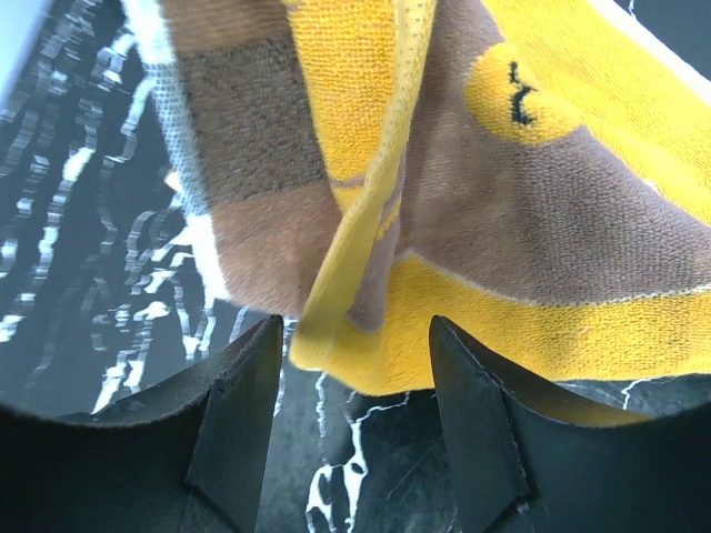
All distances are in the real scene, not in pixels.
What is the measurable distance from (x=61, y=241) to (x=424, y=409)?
27.0 cm

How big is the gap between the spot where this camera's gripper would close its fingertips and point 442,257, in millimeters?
48

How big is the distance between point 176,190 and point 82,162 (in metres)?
0.09

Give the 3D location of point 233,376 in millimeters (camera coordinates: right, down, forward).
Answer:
(-27, 23, 93)

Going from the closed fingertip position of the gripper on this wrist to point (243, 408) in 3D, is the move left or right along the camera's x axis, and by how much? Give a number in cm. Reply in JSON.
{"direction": "left", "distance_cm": 2.5}

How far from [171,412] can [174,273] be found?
0.680ft

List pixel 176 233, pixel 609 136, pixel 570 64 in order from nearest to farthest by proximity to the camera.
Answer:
pixel 609 136 < pixel 570 64 < pixel 176 233

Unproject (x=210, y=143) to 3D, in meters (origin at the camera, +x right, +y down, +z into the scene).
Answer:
(-0.042, -0.036, 0.122)

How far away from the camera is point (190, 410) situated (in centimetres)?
7.3

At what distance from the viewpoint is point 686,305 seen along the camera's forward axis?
5.64 inches

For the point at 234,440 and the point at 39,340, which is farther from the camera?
the point at 39,340

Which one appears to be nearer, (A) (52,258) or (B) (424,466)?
(B) (424,466)

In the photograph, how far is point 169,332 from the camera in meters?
0.25

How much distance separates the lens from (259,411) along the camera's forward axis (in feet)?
0.38

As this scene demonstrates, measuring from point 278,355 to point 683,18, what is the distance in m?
0.23

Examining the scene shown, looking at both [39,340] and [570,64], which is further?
[39,340]

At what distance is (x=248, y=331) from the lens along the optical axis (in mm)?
127

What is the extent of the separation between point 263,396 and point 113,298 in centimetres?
20.0

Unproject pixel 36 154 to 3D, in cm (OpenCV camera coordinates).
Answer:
(-24.5, -8.8, 32.6)

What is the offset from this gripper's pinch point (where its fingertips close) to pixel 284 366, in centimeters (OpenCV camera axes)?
(-3.7, 3.0, 7.6)

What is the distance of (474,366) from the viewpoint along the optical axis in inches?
3.81

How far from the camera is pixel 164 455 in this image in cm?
6.1

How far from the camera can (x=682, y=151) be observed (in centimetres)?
17.7

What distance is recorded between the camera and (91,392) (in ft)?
0.86

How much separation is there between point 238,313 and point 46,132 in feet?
0.76

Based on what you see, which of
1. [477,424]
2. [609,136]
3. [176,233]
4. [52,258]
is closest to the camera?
[477,424]

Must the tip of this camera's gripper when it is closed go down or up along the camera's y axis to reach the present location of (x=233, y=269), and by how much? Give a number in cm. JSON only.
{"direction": "up", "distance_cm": 2.0}
